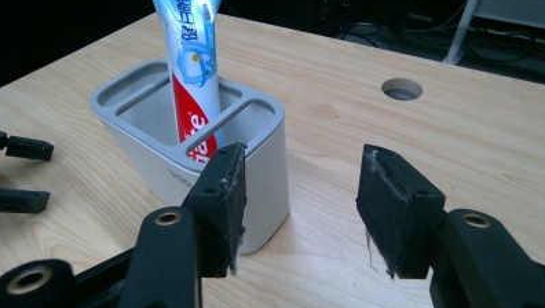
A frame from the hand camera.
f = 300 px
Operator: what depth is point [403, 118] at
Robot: Approx. 340 mm.
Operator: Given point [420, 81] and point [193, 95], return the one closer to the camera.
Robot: Point [193, 95].
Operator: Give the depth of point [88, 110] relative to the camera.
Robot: Approx. 417 mm.
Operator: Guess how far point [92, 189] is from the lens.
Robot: Approx. 318 mm.
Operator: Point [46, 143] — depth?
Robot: Approx. 343 mm.
